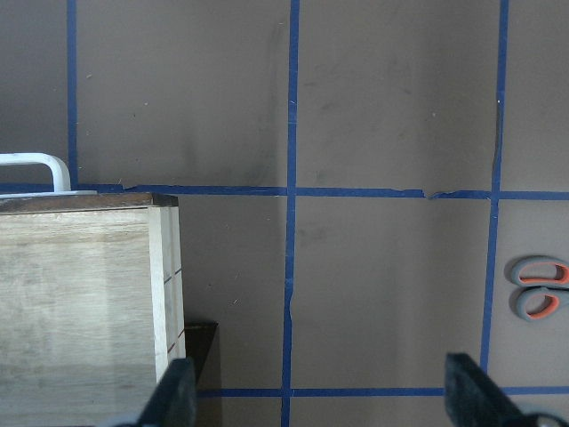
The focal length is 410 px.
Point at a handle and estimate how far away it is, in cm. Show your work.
Pixel: (518, 280)
Edges: (539, 256), (539, 286)
Size in pixels = 286 - 256 = 30 px
Actual size ≈ 3.5 cm
Depth = focal length * actual size / size in pixels = 410 * 3.5 / 30 = 47.8 cm
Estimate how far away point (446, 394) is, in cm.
14.5
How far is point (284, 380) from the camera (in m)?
0.492
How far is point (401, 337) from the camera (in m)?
0.493
